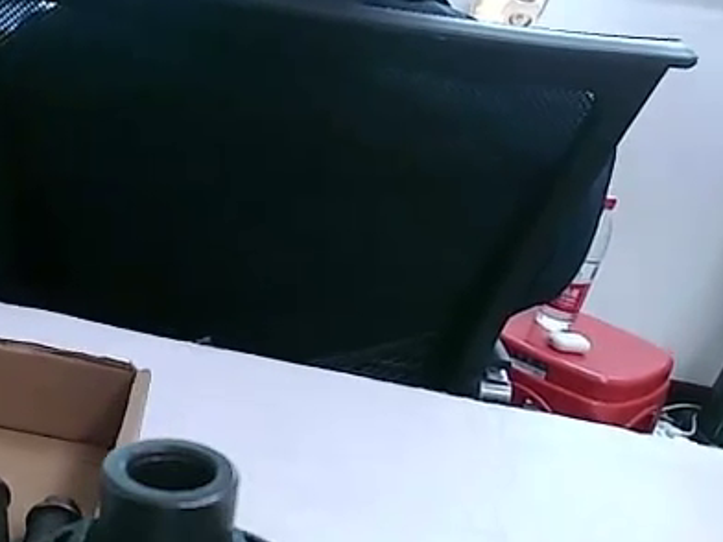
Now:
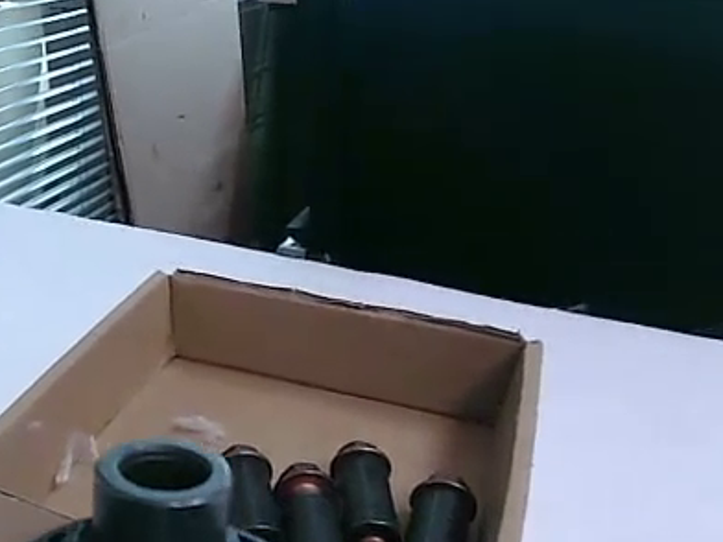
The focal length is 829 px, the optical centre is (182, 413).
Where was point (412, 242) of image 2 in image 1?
[86, 279]
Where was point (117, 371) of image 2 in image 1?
out of view
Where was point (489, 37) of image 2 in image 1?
[139, 94]
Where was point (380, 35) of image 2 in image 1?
[42, 83]
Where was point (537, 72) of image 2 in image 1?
[182, 130]
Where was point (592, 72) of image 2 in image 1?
[227, 133]
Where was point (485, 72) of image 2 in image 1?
[138, 126]
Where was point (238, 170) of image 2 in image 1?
out of view
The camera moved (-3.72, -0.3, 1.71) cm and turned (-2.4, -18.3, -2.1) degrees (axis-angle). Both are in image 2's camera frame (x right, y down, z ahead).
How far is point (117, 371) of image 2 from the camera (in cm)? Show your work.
Match in image 1: out of view, so can't triangulate
Depth by eye ~ 33.0 cm
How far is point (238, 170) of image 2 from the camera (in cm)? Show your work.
Match in image 1: out of view, so can't triangulate
Depth by eye ~ 155.1 cm
